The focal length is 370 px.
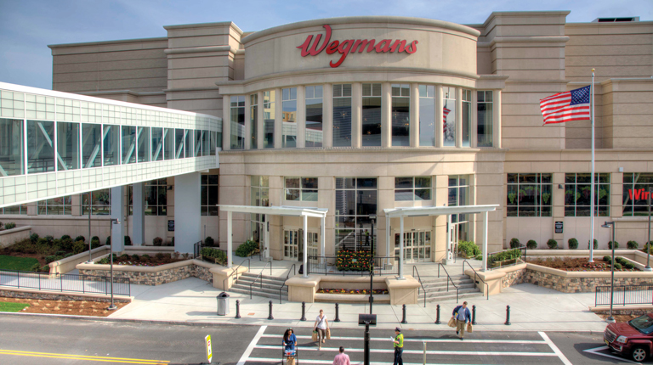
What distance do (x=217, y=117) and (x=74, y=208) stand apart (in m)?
14.9

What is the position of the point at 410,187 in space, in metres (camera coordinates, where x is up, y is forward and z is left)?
(-0.28, 22.69, -5.08)

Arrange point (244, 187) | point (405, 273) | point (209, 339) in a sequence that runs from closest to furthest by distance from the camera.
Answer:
1. point (209, 339)
2. point (405, 273)
3. point (244, 187)

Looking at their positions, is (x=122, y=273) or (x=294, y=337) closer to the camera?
(x=294, y=337)

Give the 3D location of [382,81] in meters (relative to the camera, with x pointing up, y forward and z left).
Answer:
(6.03, 22.17, -3.30)

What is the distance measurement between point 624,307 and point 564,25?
2062cm

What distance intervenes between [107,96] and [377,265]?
83.0 feet

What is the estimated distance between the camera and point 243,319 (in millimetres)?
16781

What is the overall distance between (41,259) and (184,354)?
808 inches

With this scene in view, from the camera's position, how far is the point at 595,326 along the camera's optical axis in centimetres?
1616

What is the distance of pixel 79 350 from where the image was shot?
14047 millimetres

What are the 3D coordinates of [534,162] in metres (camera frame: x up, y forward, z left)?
(1.45, 27.06, -15.05)

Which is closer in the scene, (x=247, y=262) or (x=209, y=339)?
(x=209, y=339)

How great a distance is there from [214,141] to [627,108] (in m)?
30.0

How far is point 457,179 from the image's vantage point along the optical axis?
24.0m

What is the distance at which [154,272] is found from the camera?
864 inches

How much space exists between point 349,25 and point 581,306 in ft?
63.8

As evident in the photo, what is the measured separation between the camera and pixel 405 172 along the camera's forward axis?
22.3 m

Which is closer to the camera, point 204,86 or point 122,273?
point 122,273

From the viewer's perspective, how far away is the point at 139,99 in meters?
30.8

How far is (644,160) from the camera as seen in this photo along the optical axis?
26922mm

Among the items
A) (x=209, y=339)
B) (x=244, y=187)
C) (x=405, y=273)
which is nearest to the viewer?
(x=209, y=339)

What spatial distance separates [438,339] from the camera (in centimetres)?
1488
